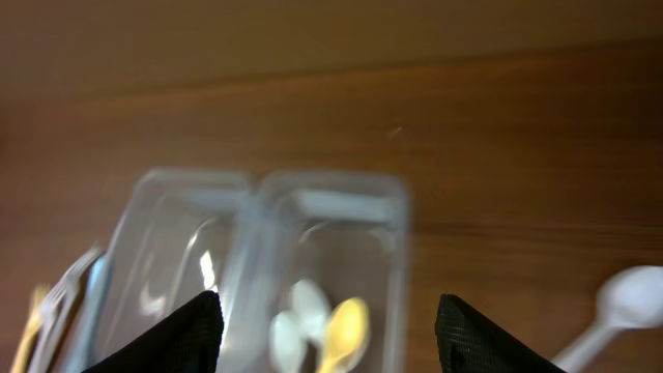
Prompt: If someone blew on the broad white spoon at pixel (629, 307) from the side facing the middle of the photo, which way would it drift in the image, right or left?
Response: right

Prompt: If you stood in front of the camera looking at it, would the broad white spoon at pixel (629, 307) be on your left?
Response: yes

